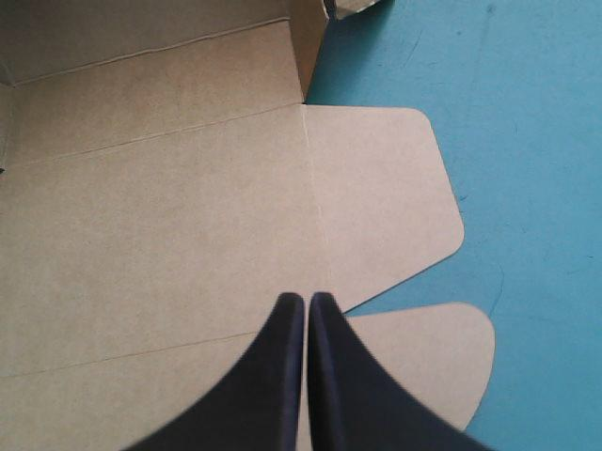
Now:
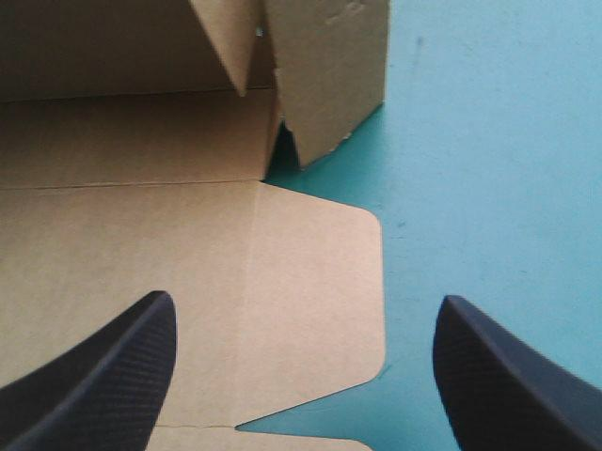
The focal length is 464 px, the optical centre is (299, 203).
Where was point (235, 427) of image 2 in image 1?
hidden
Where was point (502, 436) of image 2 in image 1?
on the gripper
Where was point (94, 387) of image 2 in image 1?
on the gripper
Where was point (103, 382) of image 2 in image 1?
on the gripper
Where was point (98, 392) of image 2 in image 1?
on the gripper
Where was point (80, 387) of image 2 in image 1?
on the gripper
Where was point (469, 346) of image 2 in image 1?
on the gripper
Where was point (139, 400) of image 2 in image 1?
on the gripper
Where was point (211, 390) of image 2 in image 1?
hidden
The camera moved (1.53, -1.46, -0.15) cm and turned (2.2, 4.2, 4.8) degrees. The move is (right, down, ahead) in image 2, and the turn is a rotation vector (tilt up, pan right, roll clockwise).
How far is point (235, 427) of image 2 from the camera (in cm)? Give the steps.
Same point in image 1: hidden, so can't triangulate
Depth ≈ 29.5 cm
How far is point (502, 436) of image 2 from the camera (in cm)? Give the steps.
Same point in image 1: it moves with the camera, so can't triangulate
Depth ≈ 8.6 cm
